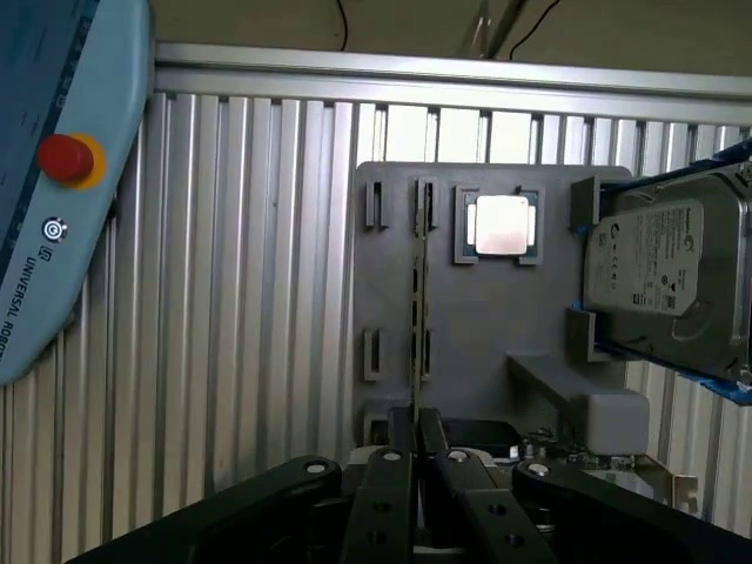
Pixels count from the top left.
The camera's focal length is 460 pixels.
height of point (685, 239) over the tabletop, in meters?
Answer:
0.121
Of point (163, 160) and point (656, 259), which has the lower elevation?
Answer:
point (163, 160)
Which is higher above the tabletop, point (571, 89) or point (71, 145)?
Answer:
point (71, 145)
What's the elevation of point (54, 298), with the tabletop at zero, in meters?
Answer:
0.039
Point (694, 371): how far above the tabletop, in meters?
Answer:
0.129
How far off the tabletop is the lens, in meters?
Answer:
0.354
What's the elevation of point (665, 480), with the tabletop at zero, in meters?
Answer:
0.120
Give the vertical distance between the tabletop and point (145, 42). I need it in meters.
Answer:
0.041
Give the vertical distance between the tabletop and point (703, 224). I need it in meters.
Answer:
0.133
